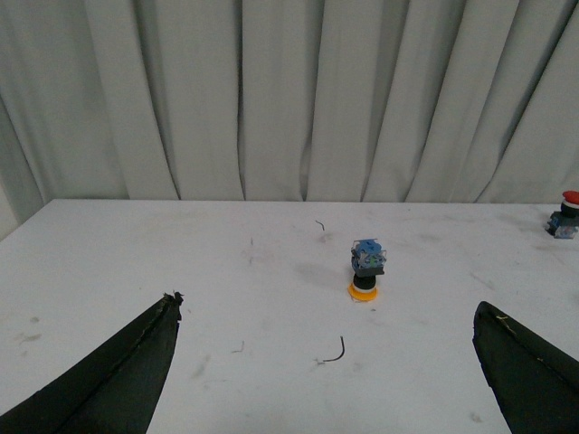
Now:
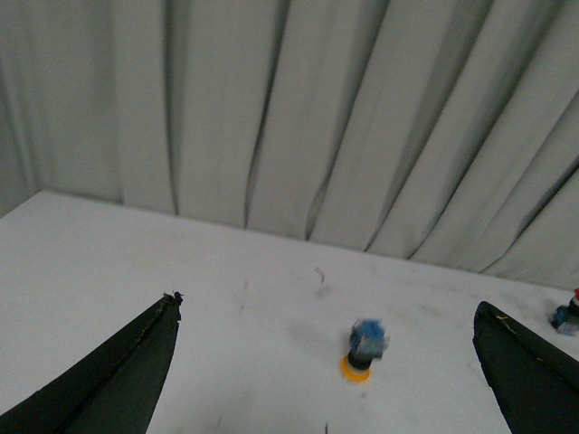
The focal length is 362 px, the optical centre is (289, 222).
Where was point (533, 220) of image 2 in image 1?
[511, 137]
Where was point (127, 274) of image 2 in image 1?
[142, 250]
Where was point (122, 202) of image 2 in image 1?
[127, 195]
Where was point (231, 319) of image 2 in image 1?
[242, 270]
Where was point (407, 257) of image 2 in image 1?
[402, 198]
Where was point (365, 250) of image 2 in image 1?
[361, 199]
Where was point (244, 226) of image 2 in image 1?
[244, 197]
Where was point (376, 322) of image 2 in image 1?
[373, 239]
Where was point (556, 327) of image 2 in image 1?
[553, 234]
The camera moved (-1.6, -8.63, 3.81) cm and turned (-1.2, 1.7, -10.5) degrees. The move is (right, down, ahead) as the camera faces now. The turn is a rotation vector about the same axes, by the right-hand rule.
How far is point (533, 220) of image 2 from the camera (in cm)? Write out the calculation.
In image 1: (511, 137)
Lens distortion: small
Corrected for the turn = (511, 137) rotated by (1.2, -1.7, 10.5) degrees = (510, 171)
Disparity in y = 171 − 220 = -49 px
Pixels from centre = 171 − 222 = -51 px
Depth = (focal length × move down − pixels from centre × move ahead) / disparity = (362 × (-8.63) − (-51) × 3.81) / (-49) = (-3124.06 − (-194.31)) / (-49) = -2929.75 / (-49) = 59.8 cm
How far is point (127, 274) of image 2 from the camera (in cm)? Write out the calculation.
In image 1: (142, 250)
Lens distortion: small
Corrected for the turn = (142, 250) rotated by (1.2, -1.7, 10.5) degrees = (127, 214)
Disparity in y = 214 − 274 = -60 px
Pixels from centre = 214 − 222 = -8 px
Depth = (focal length × move down − pixels from centre × move ahead) / disparity = (362 × (-8.63) − (-8) × 3.81) / (-60) = (-3124.06 − (-30.48)) / (-60) = -3093.58 / (-60) = 51.6 cm
